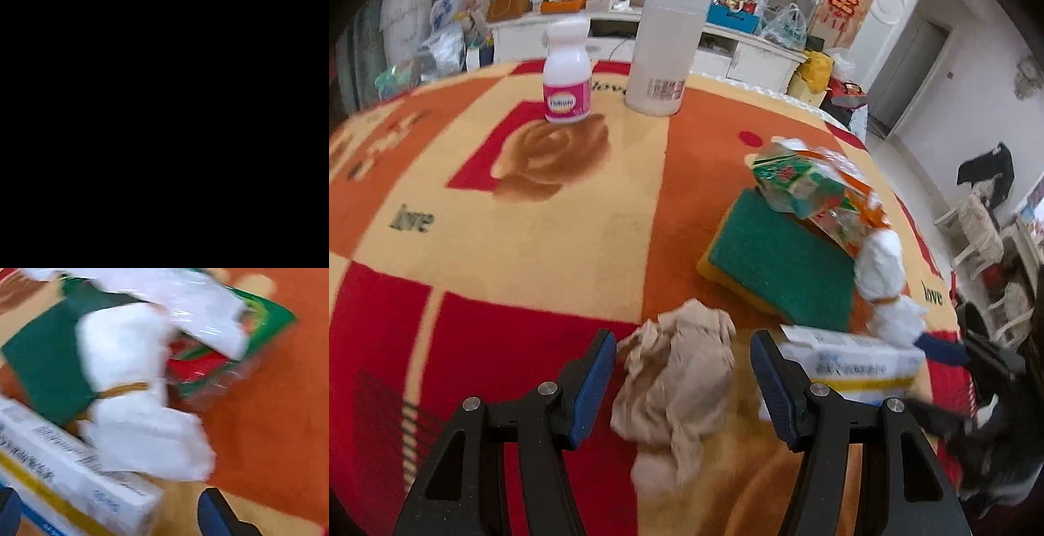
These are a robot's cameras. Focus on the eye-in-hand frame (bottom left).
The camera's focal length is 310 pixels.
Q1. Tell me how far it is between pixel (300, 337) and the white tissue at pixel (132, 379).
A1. Going straight from pixel (300, 337) to the white tissue at pixel (132, 379) covers 13.0 centimeters.

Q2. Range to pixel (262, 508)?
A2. Pixel (262, 508) is at a depth of 13.6 centimeters.

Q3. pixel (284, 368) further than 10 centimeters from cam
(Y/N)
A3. Y

